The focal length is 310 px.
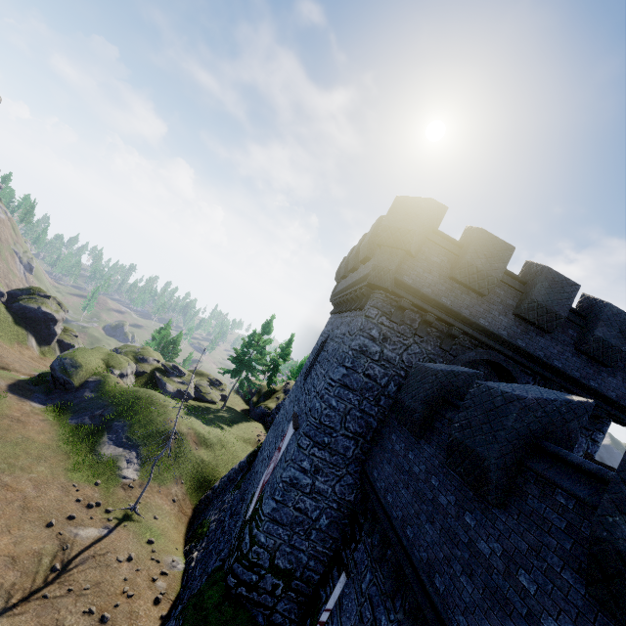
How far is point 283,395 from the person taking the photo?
44.0m

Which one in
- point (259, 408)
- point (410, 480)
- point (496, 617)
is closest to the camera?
point (496, 617)

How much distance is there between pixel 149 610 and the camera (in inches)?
452

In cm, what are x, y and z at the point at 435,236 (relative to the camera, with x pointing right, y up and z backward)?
(412, 258, -1052)

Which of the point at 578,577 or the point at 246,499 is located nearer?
the point at 578,577

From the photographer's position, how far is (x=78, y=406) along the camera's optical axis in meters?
22.7

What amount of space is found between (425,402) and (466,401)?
179cm

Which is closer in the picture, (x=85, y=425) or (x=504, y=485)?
(x=504, y=485)

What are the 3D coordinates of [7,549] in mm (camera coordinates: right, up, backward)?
(-11154, -8620, -11422)

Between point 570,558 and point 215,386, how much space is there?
42.6m

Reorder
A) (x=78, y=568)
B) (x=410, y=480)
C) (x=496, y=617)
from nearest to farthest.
(x=496, y=617) < (x=410, y=480) < (x=78, y=568)

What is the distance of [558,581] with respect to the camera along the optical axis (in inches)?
152

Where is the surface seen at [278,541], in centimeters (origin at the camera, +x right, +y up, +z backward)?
(-114, -748, -1026)

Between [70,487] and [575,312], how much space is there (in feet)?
77.0

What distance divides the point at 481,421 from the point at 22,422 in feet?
83.6

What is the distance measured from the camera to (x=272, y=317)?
38031 mm

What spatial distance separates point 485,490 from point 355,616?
5642 millimetres

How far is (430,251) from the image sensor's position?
34.3 feet

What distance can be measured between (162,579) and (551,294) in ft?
60.2

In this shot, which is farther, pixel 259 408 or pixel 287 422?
pixel 259 408

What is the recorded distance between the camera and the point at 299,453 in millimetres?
10469

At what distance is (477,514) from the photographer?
5.41 m

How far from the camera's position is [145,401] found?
2347 cm
